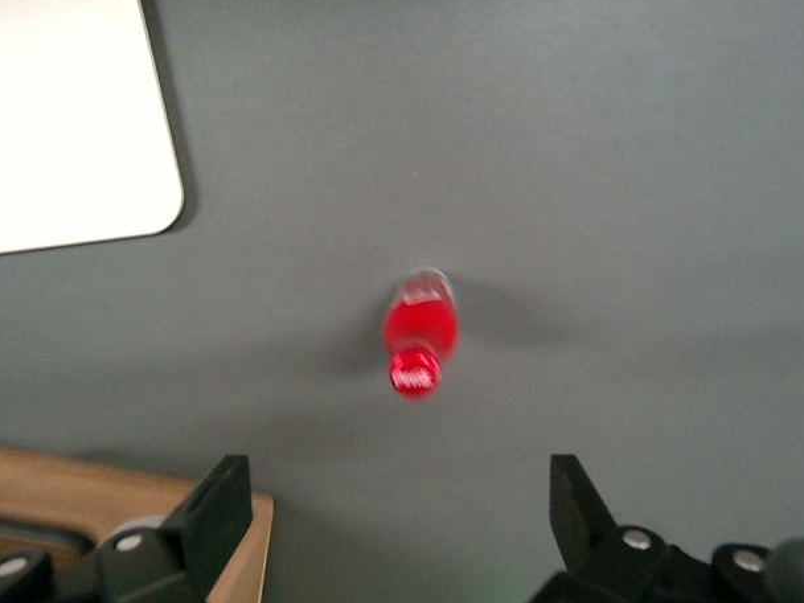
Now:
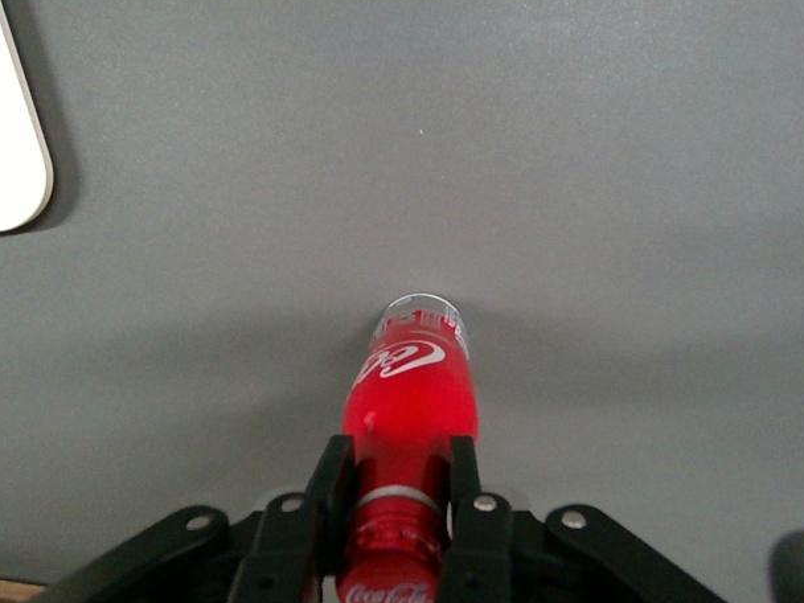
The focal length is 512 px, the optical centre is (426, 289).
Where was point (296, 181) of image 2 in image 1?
[340, 198]
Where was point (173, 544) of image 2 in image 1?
on the gripper
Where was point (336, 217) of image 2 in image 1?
[365, 221]
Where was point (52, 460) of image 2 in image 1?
[174, 387]
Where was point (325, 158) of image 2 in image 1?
[358, 183]
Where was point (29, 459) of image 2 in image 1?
[160, 386]
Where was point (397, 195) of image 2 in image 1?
[404, 206]
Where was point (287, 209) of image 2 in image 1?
[334, 216]
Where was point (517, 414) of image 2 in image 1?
[486, 352]
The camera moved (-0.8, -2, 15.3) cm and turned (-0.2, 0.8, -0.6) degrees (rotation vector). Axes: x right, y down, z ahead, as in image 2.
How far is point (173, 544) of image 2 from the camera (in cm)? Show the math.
Match in image 1: it moves with the camera, so can't triangulate
Depth by eye ≈ 9.6 cm
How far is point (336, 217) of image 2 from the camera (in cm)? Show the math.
Match in image 1: (365, 221)
Lens distortion: small
Corrected for the turn = (365, 221) rotated by (0.2, -0.8, 0.6) degrees = (358, 218)
Disparity in x = 358 - 336 = 22 px
Pixels from centre = 358 - 426 = -68 px
Depth = (focal length × move right - pixels from centre × move ahead) / disparity = (512 × (-0.8) - (-68) × 15.3) / 22 = (-409.6 - (-1040.4)) / 22 = 630.8 / 22 = 28.7 cm
